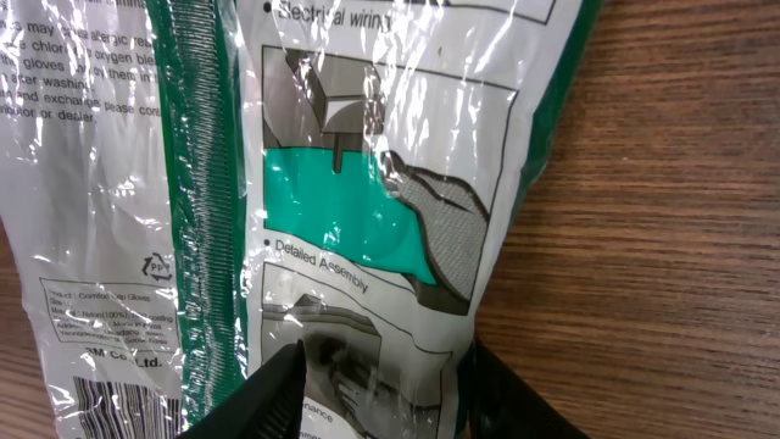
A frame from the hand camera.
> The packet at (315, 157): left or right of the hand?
left
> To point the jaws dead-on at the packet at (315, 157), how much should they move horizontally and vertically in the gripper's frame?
1.4 centimeters to the left, 4.9 centimeters up
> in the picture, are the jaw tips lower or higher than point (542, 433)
higher
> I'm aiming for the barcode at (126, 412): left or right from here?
left
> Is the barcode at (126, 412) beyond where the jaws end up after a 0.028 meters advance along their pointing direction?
no
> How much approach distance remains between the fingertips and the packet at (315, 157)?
0.5 centimeters
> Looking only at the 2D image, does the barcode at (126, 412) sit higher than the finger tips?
no
